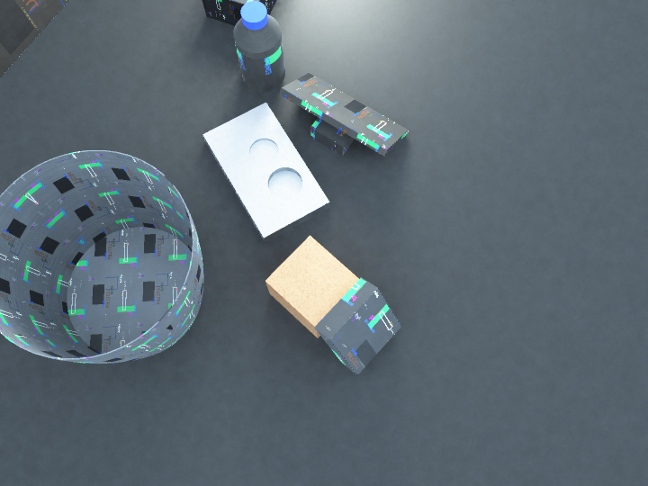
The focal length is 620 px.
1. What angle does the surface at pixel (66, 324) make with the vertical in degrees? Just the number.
12
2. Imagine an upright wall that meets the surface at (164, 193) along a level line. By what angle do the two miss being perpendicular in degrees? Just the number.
84
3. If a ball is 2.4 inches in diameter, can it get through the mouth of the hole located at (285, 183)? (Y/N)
N.
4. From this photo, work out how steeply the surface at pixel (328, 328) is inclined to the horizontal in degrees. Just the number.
33
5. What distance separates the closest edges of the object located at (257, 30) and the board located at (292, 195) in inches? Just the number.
1.0
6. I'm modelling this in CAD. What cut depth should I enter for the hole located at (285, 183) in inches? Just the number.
0.4
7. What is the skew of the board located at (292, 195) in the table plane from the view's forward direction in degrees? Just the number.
30
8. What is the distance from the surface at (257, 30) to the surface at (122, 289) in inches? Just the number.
13.5
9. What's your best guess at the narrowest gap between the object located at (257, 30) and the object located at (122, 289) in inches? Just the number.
8.1
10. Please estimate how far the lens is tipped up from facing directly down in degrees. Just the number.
18
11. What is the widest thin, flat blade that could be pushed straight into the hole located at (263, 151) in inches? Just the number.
1.4
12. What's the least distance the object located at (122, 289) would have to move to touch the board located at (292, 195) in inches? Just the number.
3.0
